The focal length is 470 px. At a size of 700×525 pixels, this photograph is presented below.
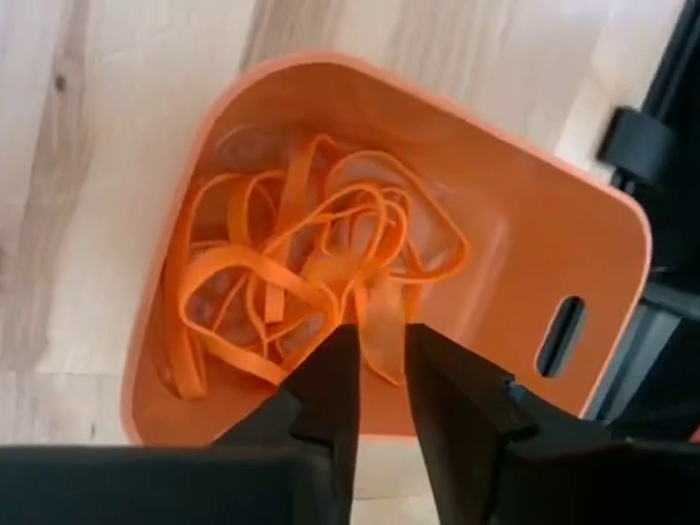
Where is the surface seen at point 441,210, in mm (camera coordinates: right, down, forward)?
(34, -20, 180)

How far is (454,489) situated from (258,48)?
12.8cm

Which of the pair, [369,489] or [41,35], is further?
[369,489]

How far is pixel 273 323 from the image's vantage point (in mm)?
153

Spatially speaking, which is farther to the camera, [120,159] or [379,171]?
[379,171]

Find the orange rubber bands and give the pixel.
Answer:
(301,277)

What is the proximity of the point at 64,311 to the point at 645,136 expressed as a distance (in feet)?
0.808

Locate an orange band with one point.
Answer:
(376, 309)

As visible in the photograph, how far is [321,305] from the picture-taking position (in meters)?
0.154

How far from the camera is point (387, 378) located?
0.603 feet

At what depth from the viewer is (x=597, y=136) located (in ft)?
0.712

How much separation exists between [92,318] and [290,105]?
8.9 centimetres

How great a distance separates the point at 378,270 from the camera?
0.169 m

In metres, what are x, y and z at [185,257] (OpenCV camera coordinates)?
(-0.042, -0.001, 0.120)

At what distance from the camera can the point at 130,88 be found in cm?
12.9

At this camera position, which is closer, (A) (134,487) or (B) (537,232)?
(A) (134,487)

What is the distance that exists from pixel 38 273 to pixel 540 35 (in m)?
0.196

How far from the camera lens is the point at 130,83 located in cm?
12.9

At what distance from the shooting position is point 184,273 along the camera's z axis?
11.9 centimetres
